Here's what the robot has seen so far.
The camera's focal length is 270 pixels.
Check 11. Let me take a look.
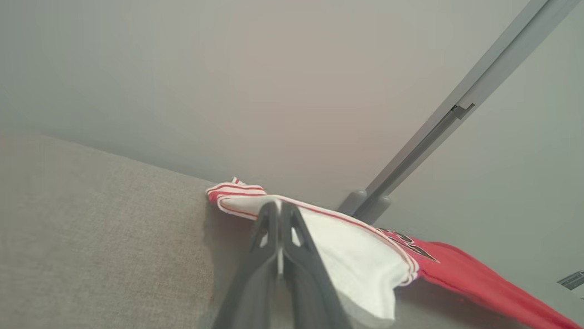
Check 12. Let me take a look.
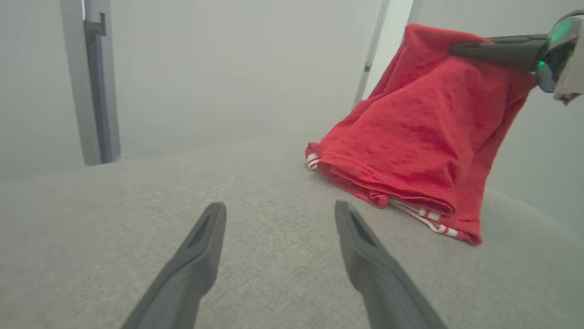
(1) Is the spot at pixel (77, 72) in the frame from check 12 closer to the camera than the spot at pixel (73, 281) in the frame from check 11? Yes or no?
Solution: no
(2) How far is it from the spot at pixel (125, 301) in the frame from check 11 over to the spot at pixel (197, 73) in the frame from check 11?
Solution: 28.9 cm
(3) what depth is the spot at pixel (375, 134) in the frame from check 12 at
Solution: 31.7 cm
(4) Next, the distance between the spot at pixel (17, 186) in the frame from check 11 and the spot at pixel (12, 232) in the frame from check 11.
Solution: 4.1 cm
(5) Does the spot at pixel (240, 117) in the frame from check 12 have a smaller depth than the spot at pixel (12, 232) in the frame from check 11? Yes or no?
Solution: no
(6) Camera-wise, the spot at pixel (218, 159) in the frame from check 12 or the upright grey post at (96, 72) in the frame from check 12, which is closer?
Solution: the spot at pixel (218, 159) in the frame from check 12
